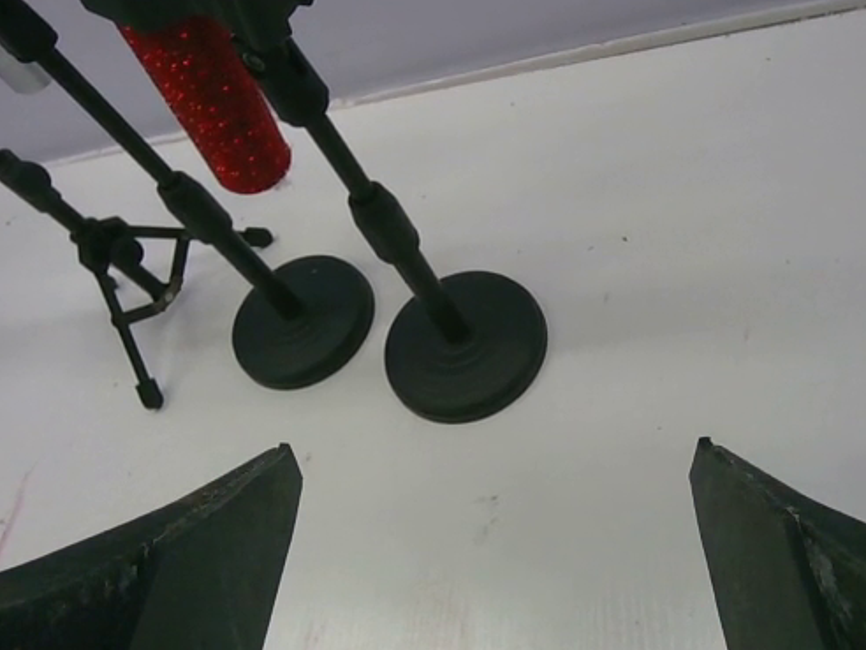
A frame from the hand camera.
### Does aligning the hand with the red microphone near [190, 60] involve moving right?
nope

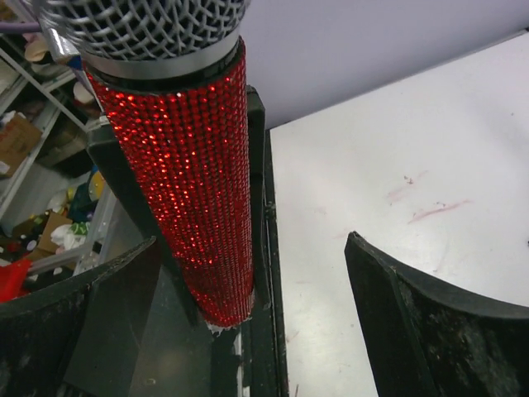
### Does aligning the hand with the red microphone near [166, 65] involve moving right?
nope

